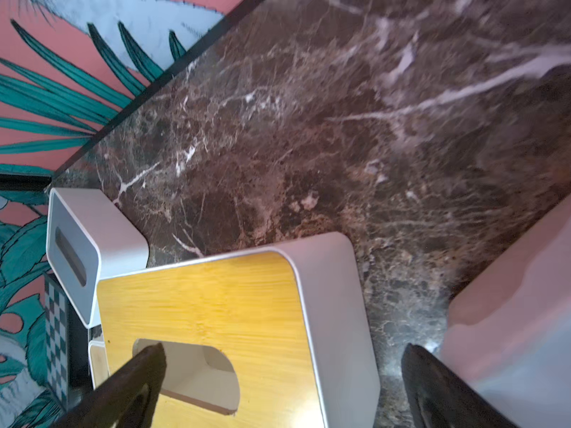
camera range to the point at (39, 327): 20.7 inches
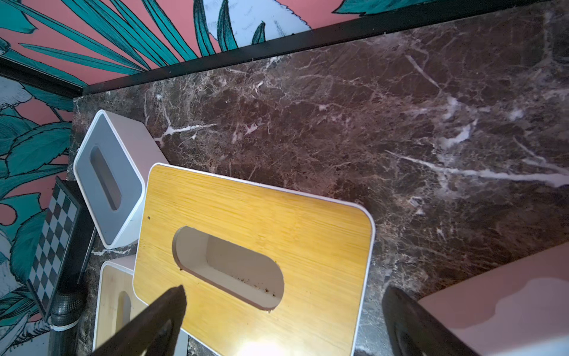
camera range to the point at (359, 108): 8.3 inches
